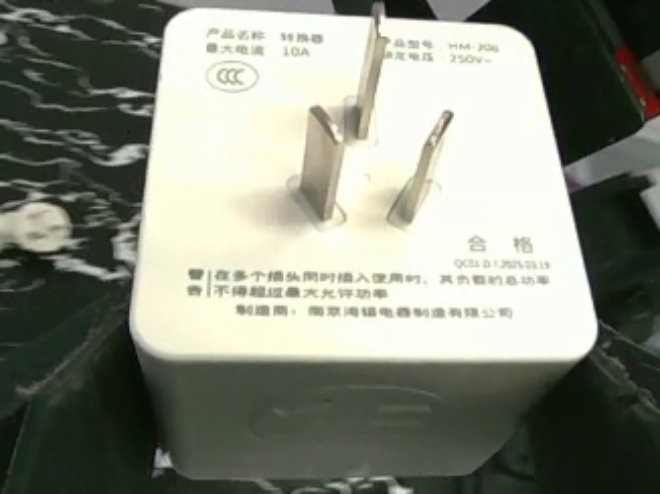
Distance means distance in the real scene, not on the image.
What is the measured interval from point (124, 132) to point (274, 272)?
1.683 feet

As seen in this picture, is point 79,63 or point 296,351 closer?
point 296,351

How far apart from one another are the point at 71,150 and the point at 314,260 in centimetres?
50.2

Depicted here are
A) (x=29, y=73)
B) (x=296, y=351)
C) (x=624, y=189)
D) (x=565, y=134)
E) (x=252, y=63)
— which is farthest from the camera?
(x=29, y=73)

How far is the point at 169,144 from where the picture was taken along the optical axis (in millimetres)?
111

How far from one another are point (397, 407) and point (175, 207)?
4.2 cm

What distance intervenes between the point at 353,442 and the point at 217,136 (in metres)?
0.052

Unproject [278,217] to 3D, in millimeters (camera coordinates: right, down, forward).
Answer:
(-7, -4, 106)

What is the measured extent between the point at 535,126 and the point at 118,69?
557 millimetres

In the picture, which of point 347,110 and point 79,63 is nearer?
point 347,110

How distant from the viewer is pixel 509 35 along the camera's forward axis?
12.6 centimetres

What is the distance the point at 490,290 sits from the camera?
0.338ft

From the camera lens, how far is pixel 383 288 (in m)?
0.102

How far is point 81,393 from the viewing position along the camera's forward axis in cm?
9.7

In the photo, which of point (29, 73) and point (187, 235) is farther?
point (29, 73)

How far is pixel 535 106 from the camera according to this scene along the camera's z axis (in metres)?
0.118

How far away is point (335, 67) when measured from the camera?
120 mm

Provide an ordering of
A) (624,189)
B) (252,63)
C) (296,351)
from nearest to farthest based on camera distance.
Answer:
(296,351) < (252,63) < (624,189)

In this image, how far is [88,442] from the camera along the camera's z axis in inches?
3.94

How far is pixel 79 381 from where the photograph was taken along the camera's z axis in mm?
97

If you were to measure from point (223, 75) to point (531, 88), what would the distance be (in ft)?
0.155

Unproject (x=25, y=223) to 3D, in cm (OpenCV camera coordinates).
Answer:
(-18.7, -1.5, 49.0)

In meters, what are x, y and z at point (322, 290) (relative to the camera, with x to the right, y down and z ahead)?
(-0.001, 0.005, 0.101)
